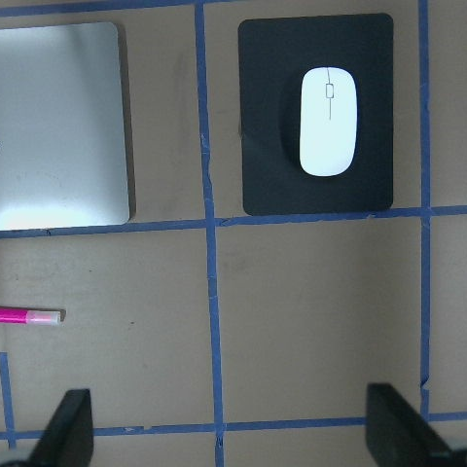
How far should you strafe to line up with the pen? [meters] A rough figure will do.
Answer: 0.23 m to the left
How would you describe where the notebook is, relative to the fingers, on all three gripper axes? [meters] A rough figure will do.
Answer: 0.16 m to the left / 0.17 m up / 0.35 m forward
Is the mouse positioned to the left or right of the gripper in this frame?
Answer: right
